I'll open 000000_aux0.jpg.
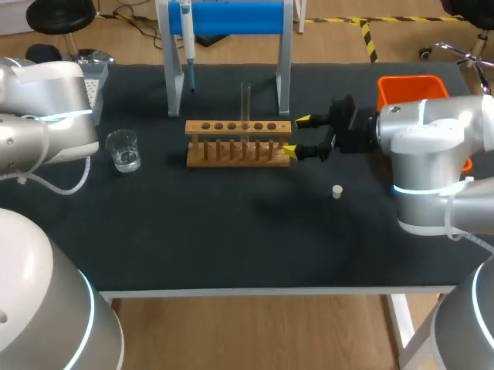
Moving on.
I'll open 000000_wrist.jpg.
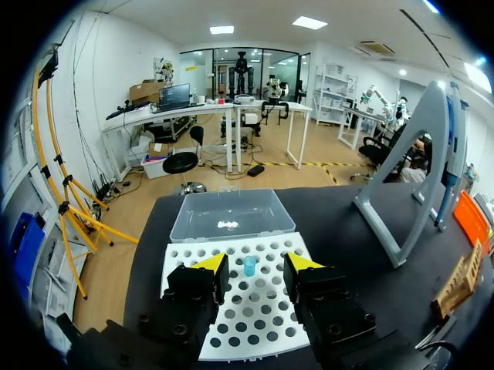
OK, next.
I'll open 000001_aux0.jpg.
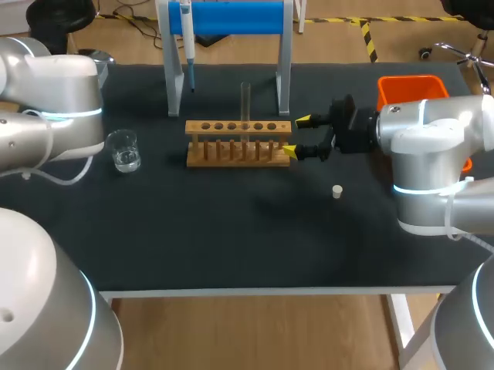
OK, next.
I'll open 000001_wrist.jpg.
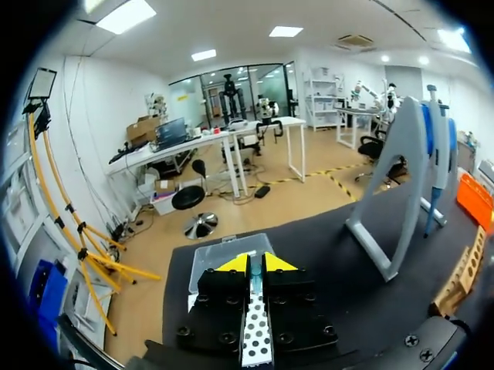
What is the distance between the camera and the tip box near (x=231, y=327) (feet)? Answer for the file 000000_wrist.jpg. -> approximately 0.3 feet
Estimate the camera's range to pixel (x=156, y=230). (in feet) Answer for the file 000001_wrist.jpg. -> approximately 5.1 feet
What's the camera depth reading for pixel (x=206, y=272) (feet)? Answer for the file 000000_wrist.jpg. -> approximately 0.3 feet
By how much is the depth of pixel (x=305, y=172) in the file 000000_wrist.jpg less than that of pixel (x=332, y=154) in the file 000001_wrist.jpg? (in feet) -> 2.2 feet
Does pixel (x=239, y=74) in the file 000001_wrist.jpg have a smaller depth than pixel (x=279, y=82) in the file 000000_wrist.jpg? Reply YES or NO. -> NO
